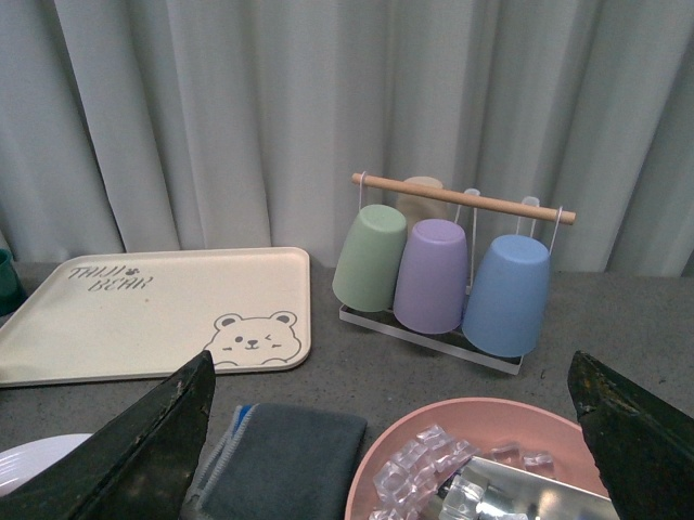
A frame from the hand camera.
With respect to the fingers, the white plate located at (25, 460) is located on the left.
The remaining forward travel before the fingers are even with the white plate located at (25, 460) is 15.2 cm.
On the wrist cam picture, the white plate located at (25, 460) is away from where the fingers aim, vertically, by 25.4 cm down.
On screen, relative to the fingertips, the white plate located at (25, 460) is lower.
